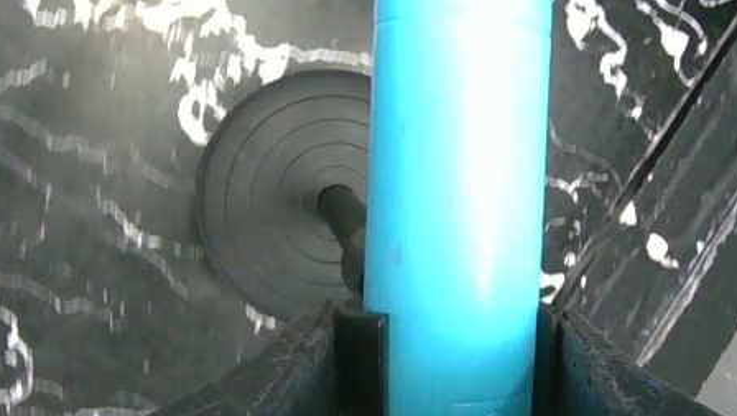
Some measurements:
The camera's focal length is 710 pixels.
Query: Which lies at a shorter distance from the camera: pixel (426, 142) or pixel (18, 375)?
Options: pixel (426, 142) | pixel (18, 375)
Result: pixel (426, 142)
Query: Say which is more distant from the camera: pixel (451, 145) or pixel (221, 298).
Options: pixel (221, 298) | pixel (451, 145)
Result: pixel (221, 298)
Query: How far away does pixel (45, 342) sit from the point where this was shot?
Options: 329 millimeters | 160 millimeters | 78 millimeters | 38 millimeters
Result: 329 millimeters
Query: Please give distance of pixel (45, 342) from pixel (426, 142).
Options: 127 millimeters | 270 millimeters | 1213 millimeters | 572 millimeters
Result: 270 millimeters
